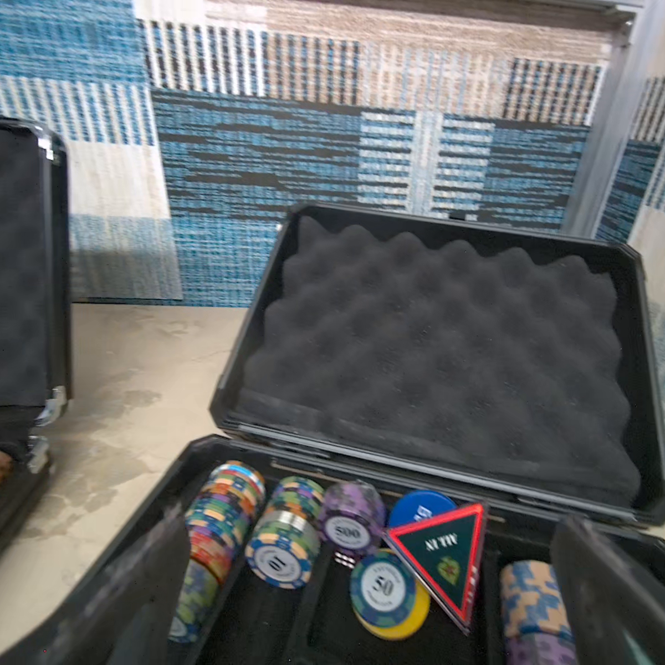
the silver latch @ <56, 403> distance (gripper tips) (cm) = 30.2
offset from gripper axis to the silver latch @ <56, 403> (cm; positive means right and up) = -24.0, -8.3
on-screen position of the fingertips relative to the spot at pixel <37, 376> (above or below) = below
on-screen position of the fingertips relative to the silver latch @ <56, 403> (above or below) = below
